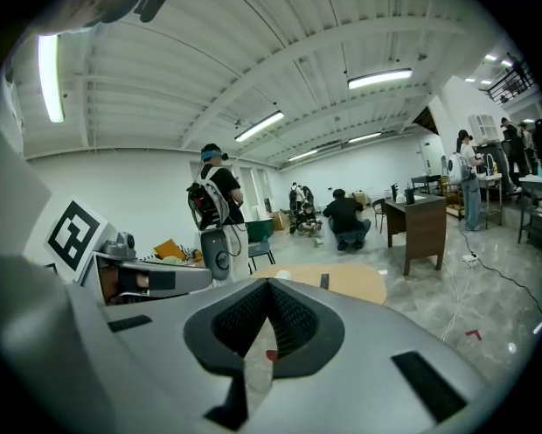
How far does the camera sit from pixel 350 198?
2.014 m

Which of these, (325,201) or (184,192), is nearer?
(184,192)

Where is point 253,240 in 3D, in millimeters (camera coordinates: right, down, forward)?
(-496, 679, 3770)

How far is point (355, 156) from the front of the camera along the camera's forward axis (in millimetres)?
4216

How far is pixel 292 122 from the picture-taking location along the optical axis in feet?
9.451

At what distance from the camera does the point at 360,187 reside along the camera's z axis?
4.407 metres

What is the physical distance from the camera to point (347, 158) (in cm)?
436.9

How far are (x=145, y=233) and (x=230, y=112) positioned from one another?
2747 mm

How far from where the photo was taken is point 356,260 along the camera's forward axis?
1.623 m

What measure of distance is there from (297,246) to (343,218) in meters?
1.251

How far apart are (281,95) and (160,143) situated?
8.382 feet

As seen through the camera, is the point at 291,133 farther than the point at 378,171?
No

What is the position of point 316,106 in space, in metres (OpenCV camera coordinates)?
(1.056, -2.476, 2.326)

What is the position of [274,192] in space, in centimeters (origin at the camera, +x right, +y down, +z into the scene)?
(15.8, -95.2, 512.0)

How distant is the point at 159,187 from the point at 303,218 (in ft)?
11.122

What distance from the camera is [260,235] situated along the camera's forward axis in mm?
3648

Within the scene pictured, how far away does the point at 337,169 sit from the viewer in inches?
181.30

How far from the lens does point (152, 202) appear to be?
6.402 ft

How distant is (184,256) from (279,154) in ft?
15.014

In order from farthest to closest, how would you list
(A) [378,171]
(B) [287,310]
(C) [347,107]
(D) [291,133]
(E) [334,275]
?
(A) [378,171], (D) [291,133], (C) [347,107], (E) [334,275], (B) [287,310]

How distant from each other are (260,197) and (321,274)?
4213 mm

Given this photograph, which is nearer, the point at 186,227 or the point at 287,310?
the point at 287,310

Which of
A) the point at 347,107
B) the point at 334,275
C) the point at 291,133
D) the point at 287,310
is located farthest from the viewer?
the point at 291,133
